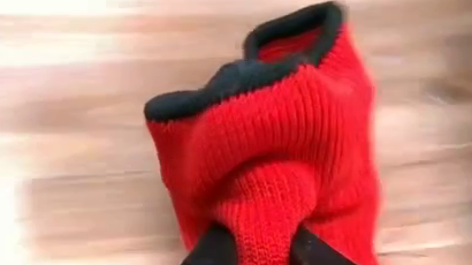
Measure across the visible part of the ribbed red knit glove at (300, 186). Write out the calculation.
Real span ≈ 5.7 cm
Opposite edges: (183, 234), (370, 158)
Span in pixels = √((370 − 183)² + (234 − 158)²) = 202 px
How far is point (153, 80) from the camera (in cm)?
12.0
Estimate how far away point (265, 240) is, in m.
0.083
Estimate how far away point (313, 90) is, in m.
0.087
